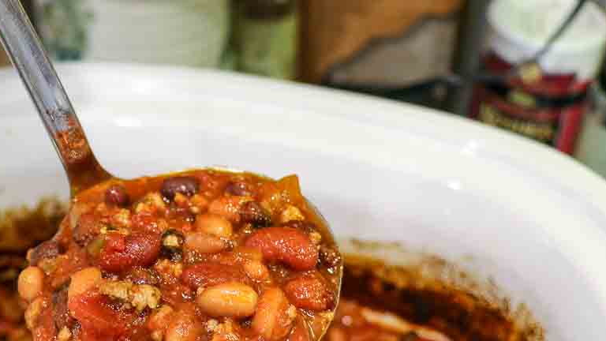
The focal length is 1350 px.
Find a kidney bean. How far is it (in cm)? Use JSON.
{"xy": [285, 247], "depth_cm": 35.5}
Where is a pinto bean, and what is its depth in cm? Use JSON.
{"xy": [228, 300], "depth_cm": 34.1}
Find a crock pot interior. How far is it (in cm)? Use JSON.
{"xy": [352, 205], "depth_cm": 42.3}
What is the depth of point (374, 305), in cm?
44.9
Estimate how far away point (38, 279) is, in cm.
36.3
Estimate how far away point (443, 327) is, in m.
0.44
